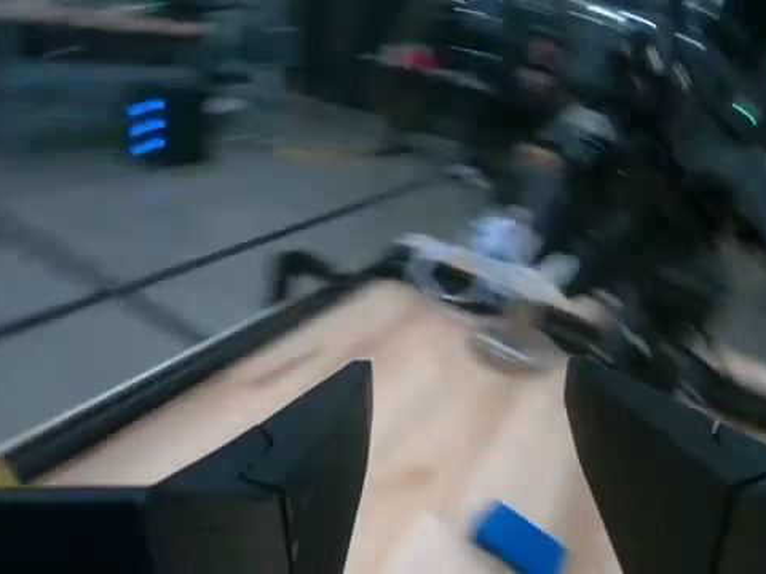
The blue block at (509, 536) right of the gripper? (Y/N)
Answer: Y
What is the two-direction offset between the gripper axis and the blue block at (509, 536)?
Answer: Move 47 mm right and 240 mm down.
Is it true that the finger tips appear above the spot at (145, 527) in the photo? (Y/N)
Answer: Y.
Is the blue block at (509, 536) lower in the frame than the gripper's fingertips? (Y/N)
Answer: Y.
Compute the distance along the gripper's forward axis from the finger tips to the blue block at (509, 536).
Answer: About 195 mm along the axis.
